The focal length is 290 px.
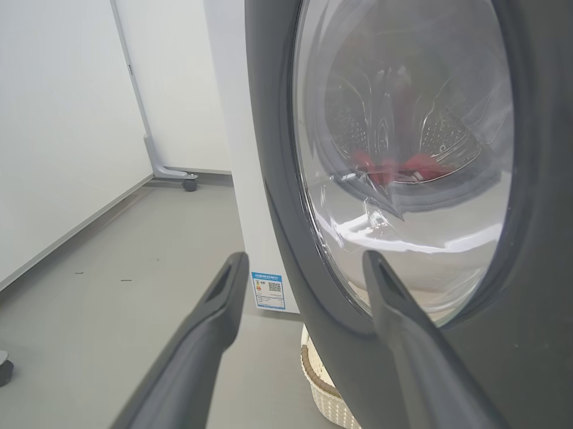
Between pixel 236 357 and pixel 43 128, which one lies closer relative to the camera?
pixel 236 357

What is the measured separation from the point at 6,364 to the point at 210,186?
0.754 metres

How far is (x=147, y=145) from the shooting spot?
1.141m

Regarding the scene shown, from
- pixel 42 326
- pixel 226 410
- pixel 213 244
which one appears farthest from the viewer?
pixel 213 244

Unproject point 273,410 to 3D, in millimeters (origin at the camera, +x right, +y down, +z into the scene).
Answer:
(-21, 320, 475)

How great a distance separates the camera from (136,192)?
3.769 ft

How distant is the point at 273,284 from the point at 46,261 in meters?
0.718

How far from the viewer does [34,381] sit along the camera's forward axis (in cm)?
54.4

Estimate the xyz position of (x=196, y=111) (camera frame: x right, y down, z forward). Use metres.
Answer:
(-0.318, -0.364, 1.034)

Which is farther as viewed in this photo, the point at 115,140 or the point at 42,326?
the point at 115,140

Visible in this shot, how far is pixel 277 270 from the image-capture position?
0.553 metres

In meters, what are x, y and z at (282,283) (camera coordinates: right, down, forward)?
(-0.007, 0.135, 0.568)

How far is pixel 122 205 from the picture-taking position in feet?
3.538

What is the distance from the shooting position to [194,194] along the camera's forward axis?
111.3cm

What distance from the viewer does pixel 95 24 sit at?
0.864m

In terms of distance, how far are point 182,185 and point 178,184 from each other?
33 mm

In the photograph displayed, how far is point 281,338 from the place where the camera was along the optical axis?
0.586 metres

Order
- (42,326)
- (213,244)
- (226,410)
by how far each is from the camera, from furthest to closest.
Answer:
(213,244), (42,326), (226,410)

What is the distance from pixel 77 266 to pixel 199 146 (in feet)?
1.811

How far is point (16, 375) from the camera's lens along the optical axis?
559 millimetres

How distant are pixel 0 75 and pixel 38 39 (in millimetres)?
141

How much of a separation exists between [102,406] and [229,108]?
53.8cm

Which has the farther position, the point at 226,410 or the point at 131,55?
the point at 131,55
